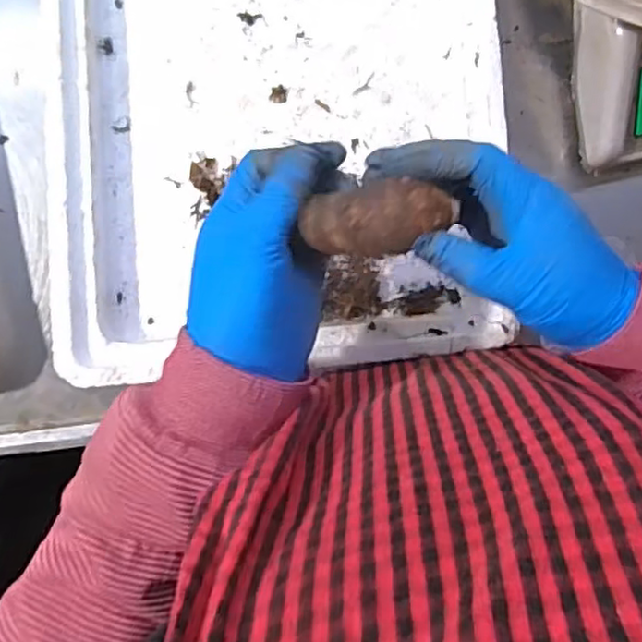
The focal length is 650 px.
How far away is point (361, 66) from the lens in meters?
0.45

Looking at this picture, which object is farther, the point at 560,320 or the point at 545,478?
the point at 560,320

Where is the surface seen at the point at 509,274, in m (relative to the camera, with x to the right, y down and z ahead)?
(0.086, -0.022, 0.283)

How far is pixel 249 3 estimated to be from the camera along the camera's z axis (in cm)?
44.1

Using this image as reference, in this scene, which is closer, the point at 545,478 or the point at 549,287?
the point at 545,478

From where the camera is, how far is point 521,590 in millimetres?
184

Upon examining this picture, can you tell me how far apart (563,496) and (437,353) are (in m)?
0.22

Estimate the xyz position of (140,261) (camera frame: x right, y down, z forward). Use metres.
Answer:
(-0.118, -0.045, 0.460)

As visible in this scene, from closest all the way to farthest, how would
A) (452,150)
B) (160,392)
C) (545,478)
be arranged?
(545,478) → (452,150) → (160,392)

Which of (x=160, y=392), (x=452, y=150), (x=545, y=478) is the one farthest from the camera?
(x=160, y=392)

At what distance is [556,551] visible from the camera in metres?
0.19

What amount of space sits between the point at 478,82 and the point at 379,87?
0.07 m

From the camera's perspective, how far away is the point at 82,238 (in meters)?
0.43

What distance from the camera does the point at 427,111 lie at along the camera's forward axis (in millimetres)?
447

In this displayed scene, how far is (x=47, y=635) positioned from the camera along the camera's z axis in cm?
31.6

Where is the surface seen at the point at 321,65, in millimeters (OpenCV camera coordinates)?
(2, -185, 444)

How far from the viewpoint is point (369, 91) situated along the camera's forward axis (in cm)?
44.7

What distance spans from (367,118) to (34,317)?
26.8 centimetres

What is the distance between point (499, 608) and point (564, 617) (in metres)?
0.02

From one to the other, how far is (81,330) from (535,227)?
29.3 cm

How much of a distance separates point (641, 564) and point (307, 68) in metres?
0.37

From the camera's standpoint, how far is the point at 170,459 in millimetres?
298
